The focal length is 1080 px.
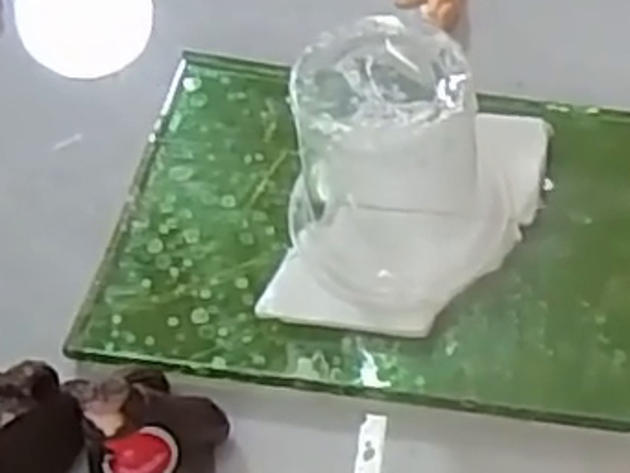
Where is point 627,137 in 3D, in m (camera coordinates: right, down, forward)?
(0.059, -0.019, 0.200)

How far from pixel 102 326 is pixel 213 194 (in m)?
0.03

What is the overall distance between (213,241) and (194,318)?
0.02m

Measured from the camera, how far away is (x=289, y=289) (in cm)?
18.8

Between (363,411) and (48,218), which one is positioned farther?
(48,218)

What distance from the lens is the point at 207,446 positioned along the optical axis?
0.579 ft

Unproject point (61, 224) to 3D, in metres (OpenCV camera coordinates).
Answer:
(-0.048, -0.002, 0.214)

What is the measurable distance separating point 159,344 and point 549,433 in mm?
67

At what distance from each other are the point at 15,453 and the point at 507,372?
0.255 feet

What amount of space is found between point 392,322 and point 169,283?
1.62 inches

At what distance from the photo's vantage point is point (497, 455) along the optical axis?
174mm

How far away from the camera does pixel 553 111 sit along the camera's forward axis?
0.20 m

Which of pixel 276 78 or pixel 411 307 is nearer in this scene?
pixel 411 307

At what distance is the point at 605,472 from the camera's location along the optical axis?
0.17 metres

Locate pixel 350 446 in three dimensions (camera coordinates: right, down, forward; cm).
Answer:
(0.6, 3.5, 17.9)

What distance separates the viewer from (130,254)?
0.656 ft

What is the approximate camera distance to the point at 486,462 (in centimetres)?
17.4

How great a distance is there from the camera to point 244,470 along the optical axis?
180mm

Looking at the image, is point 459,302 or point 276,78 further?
point 276,78

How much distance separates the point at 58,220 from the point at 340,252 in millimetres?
59

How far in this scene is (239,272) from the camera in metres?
0.19
